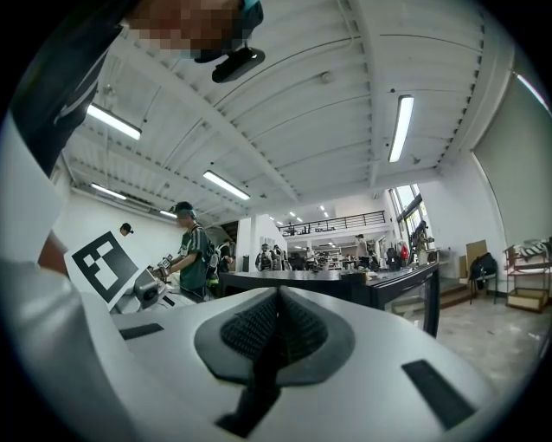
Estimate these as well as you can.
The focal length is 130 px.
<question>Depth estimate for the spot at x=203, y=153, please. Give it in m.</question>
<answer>2.13 m</answer>
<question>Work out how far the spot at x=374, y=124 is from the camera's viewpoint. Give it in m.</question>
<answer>1.39 m</answer>
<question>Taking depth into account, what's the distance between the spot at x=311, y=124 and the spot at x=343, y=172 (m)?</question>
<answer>1.48 m</answer>
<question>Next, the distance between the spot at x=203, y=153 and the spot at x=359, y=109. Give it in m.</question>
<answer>2.68 m</answer>
